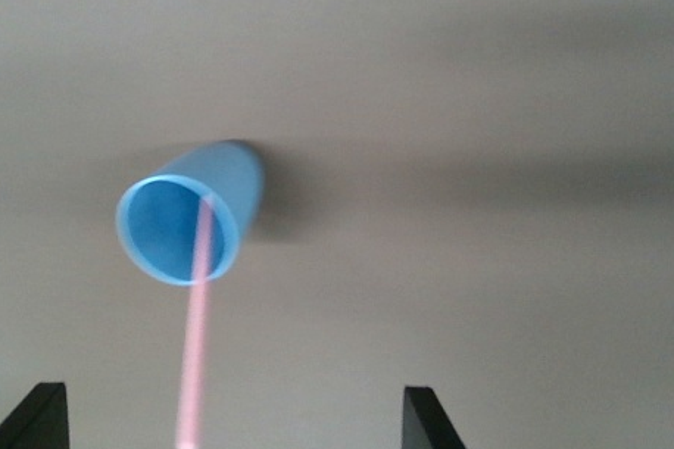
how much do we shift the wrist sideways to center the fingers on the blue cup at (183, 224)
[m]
0.06 to the left

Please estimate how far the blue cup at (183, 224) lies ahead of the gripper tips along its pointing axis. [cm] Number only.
27

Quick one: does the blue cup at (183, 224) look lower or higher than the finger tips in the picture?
higher

